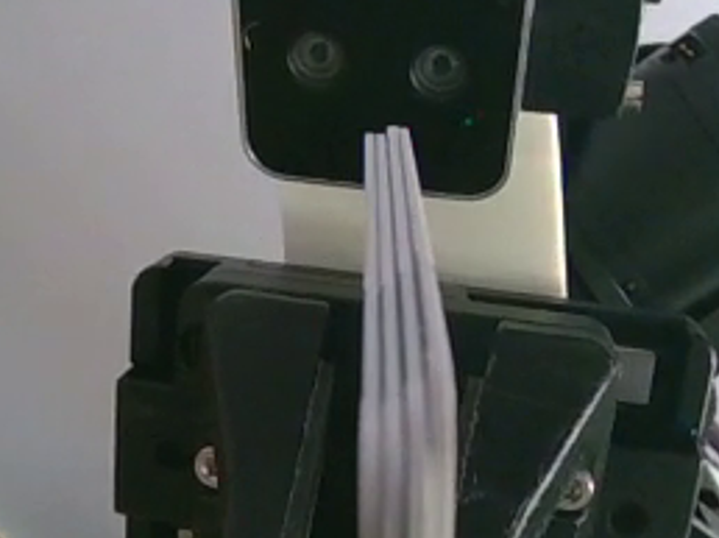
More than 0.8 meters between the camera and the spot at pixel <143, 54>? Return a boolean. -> False
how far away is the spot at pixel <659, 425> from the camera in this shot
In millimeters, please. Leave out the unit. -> 191
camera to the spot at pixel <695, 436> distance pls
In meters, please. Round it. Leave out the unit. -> 0.19
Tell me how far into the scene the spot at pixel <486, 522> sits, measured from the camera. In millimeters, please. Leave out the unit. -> 134
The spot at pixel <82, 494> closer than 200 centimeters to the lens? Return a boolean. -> True
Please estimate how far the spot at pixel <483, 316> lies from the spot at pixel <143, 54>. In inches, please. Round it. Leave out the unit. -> 19
